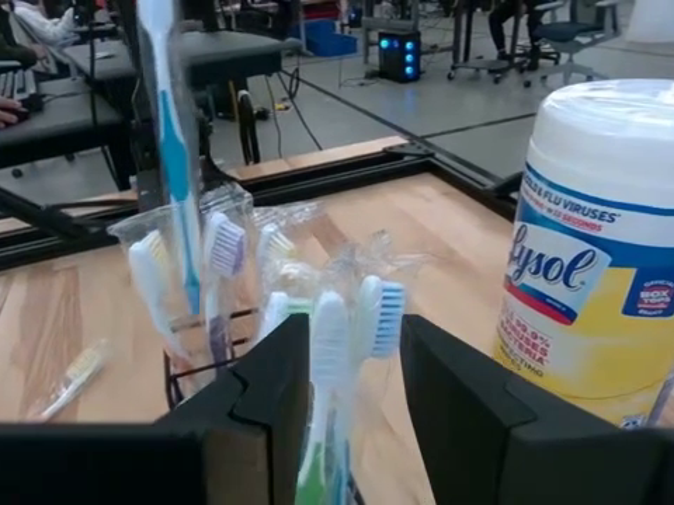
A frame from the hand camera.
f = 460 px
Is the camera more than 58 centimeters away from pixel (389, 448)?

Nope

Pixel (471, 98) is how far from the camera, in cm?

Maybe 423.1 centimeters.

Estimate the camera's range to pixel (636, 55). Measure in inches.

Estimated at 188.6 inches.

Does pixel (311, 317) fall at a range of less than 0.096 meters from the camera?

Nope

